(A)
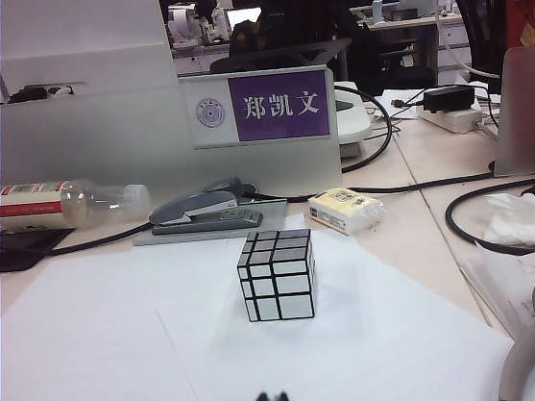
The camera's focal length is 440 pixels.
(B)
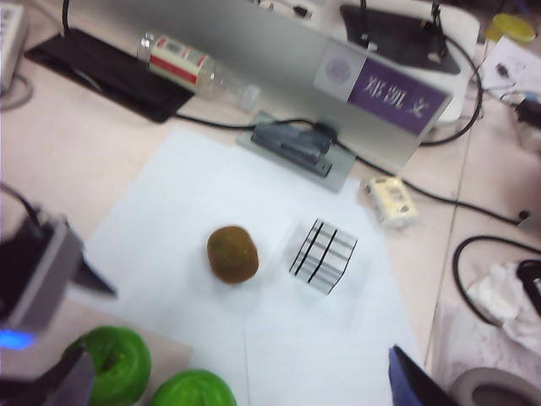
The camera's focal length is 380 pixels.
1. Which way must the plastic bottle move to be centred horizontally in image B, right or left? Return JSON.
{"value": "right"}
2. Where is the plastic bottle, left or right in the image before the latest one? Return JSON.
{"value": "left"}
